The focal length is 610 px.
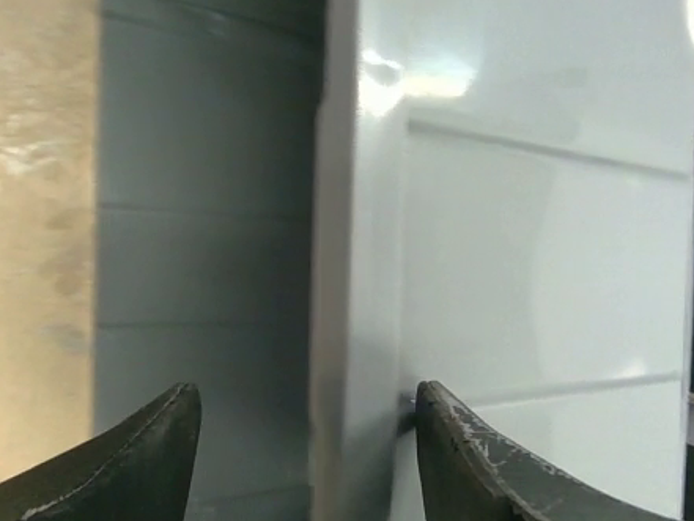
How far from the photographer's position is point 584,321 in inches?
7.24

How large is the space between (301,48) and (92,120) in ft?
0.52

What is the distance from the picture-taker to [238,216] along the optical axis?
1.383 feet

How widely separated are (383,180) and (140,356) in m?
0.30

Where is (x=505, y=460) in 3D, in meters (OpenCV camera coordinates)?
(0.024, 0.031, 0.093)

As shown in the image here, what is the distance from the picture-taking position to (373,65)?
13.3 centimetres

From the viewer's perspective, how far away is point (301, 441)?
447 millimetres

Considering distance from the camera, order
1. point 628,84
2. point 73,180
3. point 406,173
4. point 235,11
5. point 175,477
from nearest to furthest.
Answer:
point 175,477 < point 406,173 < point 628,84 < point 73,180 < point 235,11

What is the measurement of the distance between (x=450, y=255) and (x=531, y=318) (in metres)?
0.04

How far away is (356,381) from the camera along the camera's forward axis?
129mm

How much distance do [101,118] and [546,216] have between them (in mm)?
296

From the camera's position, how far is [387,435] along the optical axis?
134mm

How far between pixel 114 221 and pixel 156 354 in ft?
0.29

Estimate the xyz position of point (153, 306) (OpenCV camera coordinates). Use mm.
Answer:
(-124, 29, 390)

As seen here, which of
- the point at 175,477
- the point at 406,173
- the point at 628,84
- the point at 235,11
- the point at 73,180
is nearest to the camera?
the point at 175,477

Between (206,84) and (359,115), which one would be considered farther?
(206,84)

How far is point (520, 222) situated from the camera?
169mm

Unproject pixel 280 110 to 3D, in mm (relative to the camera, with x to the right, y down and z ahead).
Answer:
(-47, -105, 439)

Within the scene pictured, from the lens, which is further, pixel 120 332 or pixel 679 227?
pixel 120 332

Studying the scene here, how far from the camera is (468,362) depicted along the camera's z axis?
15.9cm

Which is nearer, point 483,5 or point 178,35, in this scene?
point 483,5

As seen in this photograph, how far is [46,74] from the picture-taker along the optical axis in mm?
357

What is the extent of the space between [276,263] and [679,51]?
290 mm
